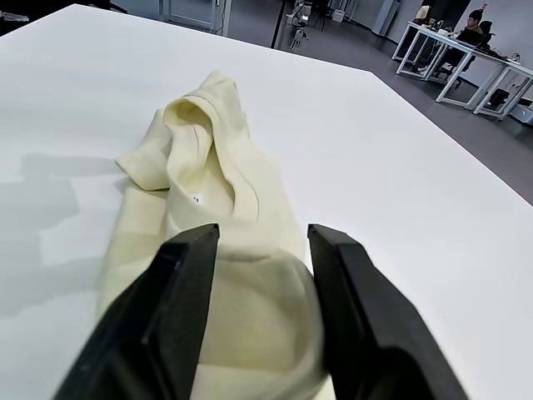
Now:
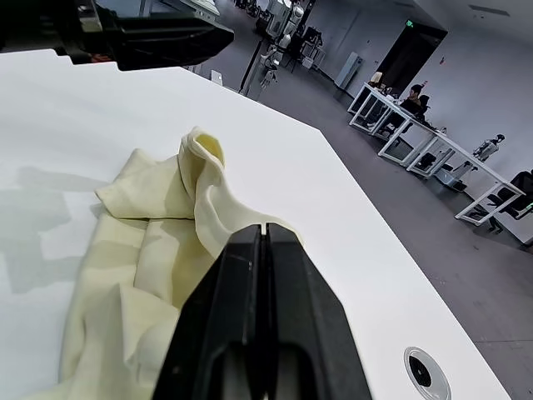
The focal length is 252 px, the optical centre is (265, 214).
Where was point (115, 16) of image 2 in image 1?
out of view
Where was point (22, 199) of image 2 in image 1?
[32, 184]
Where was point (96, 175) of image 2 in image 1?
[118, 148]
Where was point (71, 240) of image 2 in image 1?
[91, 226]
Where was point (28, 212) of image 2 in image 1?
[40, 197]
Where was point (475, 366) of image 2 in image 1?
out of view
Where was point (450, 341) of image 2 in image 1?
out of view
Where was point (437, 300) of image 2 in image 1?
out of view
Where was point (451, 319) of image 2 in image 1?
out of view
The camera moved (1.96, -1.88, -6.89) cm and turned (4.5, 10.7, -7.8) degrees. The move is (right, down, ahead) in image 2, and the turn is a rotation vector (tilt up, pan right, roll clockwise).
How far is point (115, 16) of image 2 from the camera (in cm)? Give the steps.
Match in image 1: out of view, so can't triangulate
Depth ≈ 15.4 cm
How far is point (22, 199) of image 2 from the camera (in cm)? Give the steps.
Match in image 1: (32, 184)
Lens distortion: small
With the camera's turn undone = (32, 184) rotated by (-4.5, -10.7, 7.8) degrees = (-64, 158)
Parallax in x = -64 − 22 = -86 px
Pixels from centre = -64 − 265 = -329 px
Depth = (focal length × move right − pixels from centre × move ahead) / parallax = (252 × 1.96 − (-329) × (-6.89)) / (-86) = (493.92 − 2266.81) / (-86) = -1772.89 / (-86) = 20.6 cm
